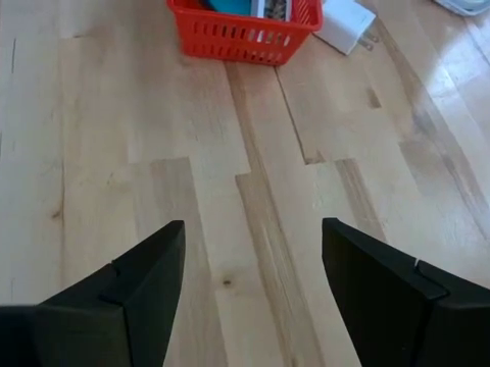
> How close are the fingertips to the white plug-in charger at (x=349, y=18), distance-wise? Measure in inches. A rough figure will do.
Around 10 inches, I'd say.
